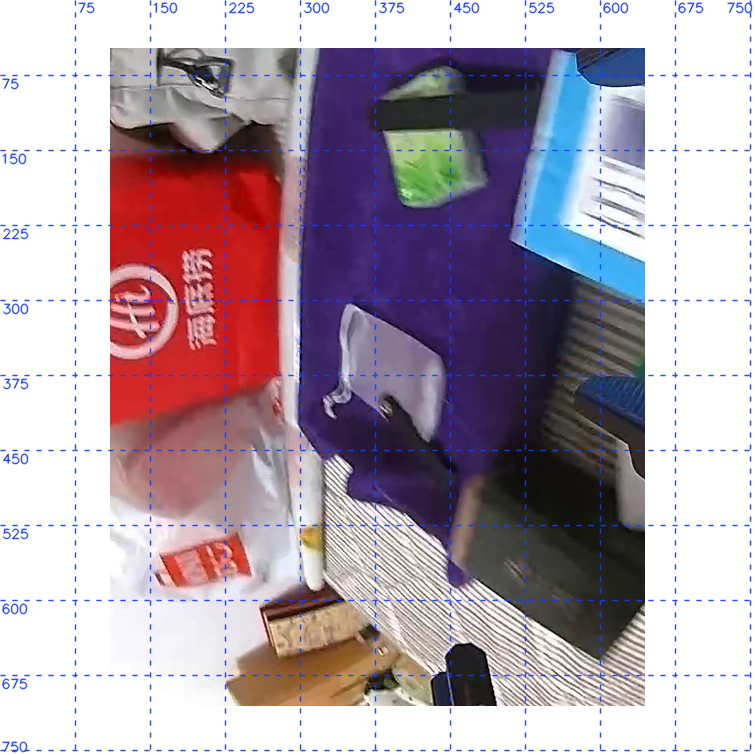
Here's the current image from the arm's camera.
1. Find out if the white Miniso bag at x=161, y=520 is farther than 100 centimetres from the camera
no
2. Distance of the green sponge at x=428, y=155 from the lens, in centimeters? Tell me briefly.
Depth: 28.2 centimetres.
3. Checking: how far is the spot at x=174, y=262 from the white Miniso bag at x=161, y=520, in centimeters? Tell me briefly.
24.6 centimetres
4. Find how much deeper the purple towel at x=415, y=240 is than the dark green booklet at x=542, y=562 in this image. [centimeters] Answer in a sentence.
The purple towel at x=415, y=240 sits 8.2 centimetres further back.
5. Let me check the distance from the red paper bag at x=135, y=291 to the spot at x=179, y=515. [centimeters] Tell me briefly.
21.6 centimetres
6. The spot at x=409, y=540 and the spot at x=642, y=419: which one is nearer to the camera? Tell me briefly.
The spot at x=642, y=419, by the look of it.
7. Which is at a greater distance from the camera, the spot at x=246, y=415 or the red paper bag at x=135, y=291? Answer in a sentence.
I'd go with the spot at x=246, y=415.
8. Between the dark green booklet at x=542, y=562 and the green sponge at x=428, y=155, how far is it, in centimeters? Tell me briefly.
23.9 centimetres or so.
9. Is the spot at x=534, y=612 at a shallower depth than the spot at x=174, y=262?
yes
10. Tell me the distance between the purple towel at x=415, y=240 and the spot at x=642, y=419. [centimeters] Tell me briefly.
approx 27.4 centimetres
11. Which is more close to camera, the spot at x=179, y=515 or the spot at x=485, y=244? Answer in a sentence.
The spot at x=485, y=244 is in front.
